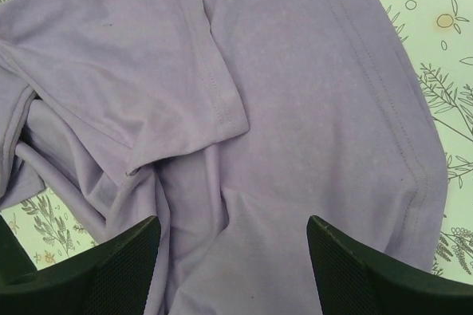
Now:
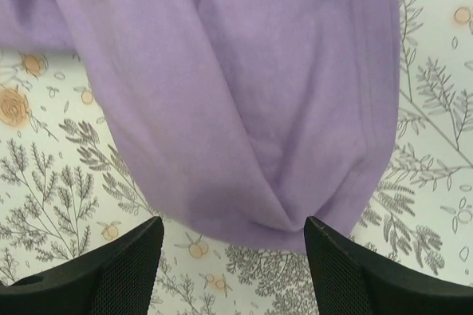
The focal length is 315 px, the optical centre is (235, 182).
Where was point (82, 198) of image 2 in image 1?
hidden
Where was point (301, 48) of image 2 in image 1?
[302, 79]
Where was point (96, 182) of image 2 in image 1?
hidden
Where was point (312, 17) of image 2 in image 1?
[306, 53]
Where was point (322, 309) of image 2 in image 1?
on the gripper
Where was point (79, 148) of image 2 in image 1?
hidden
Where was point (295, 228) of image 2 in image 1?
hidden
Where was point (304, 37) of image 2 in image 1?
[302, 70]
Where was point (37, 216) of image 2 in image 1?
hidden
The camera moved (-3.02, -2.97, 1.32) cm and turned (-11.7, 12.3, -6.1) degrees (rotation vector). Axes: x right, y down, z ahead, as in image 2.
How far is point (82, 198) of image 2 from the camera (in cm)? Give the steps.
In image 1: hidden, so can't triangulate
Depth ≈ 23.5 cm
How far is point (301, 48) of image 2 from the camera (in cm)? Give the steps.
In image 1: (302, 79)
Lens distortion: small
Without the rotation = (302, 79) rotated by (11.7, -12.3, 6.1) degrees = (251, 10)
Shift in x = 251 - 301 = -50 px
Pixels from centre = 251 - 235 = 16 px
Depth = (focal length * move right - pixels from centre * move ahead) / shift = (315 * (-3.02) - 16 * 1.32) / (-50) = (-951.3 - 21.12) / (-50) = -972.42 / (-50) = 19.4 cm
